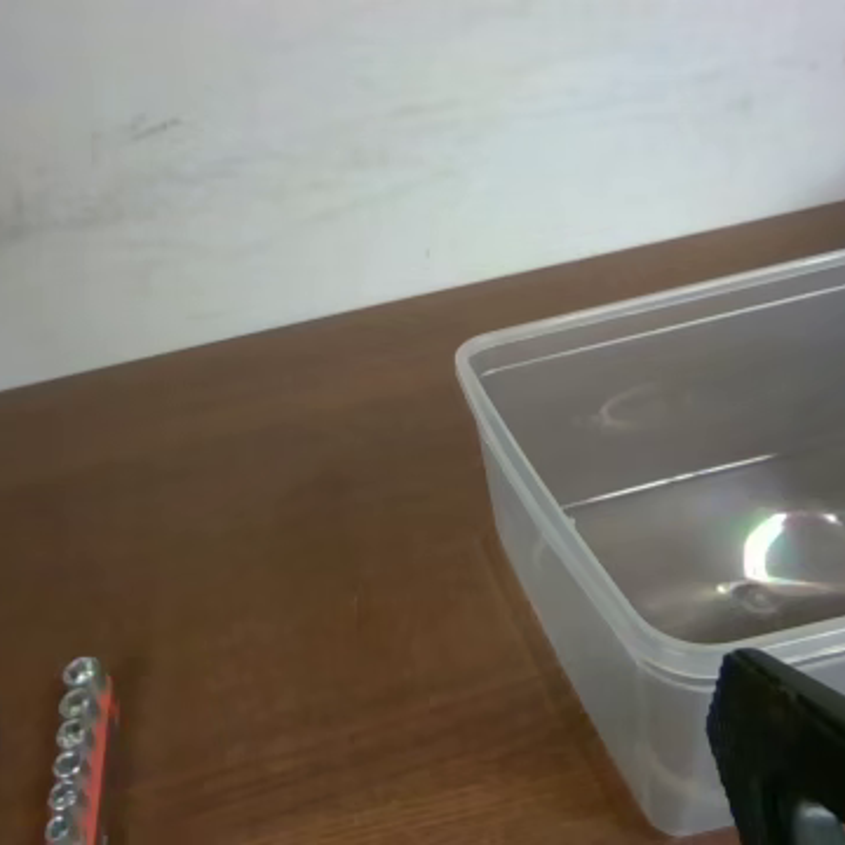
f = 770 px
If the camera panned right, would the container seen at 825,508's distance from the centre of the view grow? -> no
From the camera's view, which way, left or right, would the metal strip seen at 76,756 need to slide to meet the gripper? -> right
From the viewpoint of someone looking back toward the camera, is the container seen at 825,508 on their left or right? -> left
